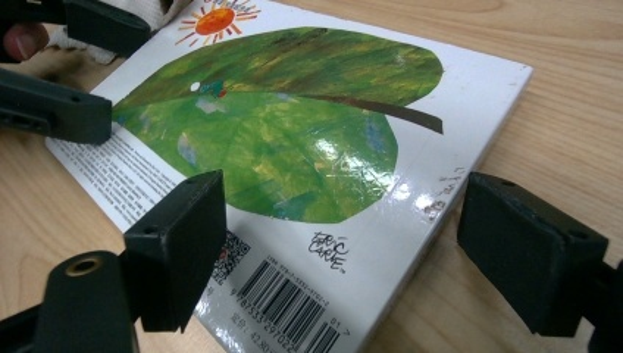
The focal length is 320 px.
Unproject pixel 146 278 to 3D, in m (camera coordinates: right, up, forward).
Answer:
(-0.032, -0.020, 0.061)

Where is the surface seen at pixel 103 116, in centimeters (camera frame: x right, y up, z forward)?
(-8.6, 2.4, 13.2)

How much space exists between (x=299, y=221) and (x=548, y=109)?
101mm

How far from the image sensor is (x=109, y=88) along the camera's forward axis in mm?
163

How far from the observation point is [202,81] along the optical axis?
0.462 feet

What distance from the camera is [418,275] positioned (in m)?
0.099

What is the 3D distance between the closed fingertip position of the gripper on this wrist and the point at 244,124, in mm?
41

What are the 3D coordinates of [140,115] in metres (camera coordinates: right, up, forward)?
(-0.076, 0.027, 0.141)

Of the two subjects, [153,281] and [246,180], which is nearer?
[153,281]

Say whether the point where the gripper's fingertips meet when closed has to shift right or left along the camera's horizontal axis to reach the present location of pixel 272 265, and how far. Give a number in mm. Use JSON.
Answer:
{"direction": "left", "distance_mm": 19}

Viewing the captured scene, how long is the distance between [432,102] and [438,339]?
70 millimetres

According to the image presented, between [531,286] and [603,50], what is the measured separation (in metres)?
0.114

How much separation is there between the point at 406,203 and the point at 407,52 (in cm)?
5.9

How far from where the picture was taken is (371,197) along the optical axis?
88 mm

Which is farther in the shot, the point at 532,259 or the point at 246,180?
the point at 246,180

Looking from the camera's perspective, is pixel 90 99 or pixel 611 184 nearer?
pixel 611 184

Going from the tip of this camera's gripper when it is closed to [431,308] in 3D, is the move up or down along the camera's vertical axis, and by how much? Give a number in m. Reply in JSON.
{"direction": "down", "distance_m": 0.033}

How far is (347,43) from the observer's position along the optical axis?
4.97 inches

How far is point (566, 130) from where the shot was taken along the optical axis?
0.110 meters

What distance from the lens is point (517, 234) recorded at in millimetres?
67

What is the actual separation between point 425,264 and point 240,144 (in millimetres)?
72

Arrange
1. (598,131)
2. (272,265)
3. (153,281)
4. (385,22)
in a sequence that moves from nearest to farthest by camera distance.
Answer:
(153,281) → (272,265) → (598,131) → (385,22)

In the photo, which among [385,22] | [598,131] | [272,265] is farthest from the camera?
[385,22]

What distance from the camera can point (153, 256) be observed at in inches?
2.37

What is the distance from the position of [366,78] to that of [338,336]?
80mm

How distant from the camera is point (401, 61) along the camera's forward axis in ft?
0.364

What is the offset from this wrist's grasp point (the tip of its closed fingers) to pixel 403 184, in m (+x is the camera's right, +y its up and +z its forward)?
(0.017, 0.004, -0.024)
